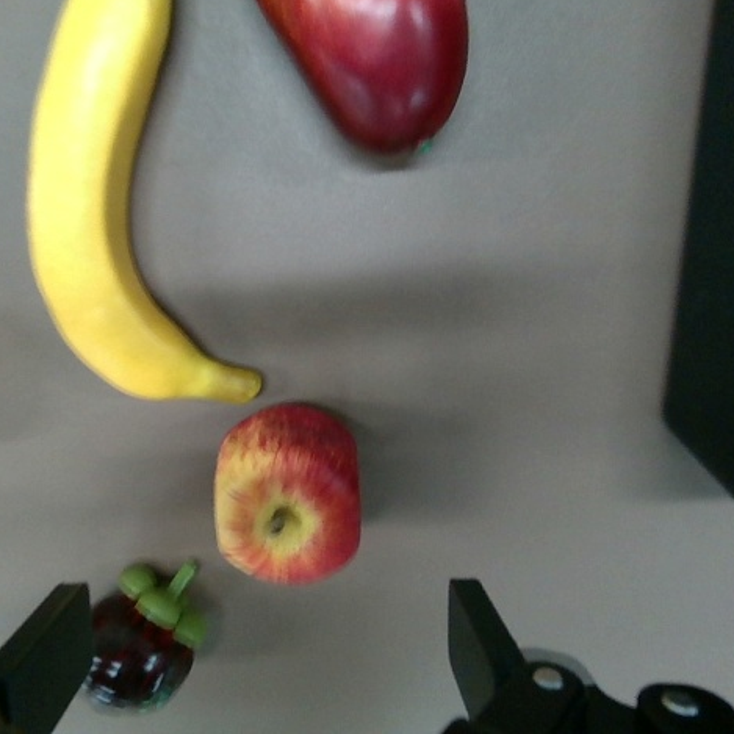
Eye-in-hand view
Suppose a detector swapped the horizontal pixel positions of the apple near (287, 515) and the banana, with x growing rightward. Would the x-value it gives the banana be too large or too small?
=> Too large
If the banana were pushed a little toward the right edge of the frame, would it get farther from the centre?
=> No
